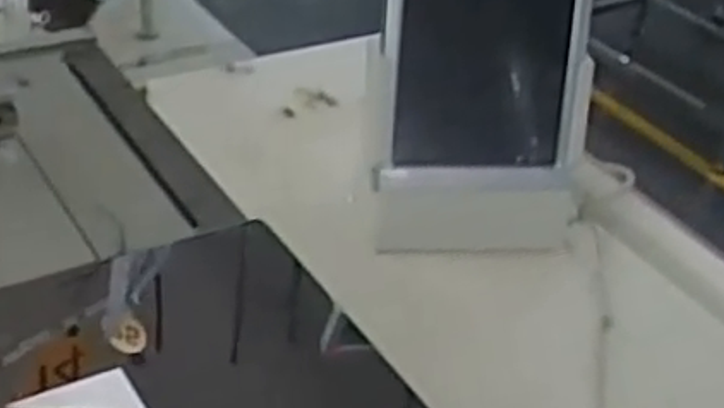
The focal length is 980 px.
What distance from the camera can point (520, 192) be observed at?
0.750m

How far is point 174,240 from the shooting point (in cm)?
68.3

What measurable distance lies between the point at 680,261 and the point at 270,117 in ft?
1.180

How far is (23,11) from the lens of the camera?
1019 mm

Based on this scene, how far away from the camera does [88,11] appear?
41.72 inches

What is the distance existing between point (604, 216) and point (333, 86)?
26.5 centimetres

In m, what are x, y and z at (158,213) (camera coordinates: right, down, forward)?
(-0.151, 0.007, 0.716)

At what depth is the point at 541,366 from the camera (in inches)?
25.97

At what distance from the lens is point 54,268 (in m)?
0.647

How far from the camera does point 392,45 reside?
2.286 ft

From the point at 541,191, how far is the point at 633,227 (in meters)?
0.093

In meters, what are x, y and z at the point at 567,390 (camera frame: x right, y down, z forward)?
(0.133, 0.122, 0.641)

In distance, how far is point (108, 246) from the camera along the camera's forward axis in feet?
2.199

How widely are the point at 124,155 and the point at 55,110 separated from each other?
86mm

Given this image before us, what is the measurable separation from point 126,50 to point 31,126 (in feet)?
1.222

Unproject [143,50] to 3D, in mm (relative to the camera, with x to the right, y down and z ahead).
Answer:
(-264, -184, 1174)

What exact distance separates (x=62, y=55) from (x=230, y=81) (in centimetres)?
15.4

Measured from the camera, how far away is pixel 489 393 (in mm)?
635
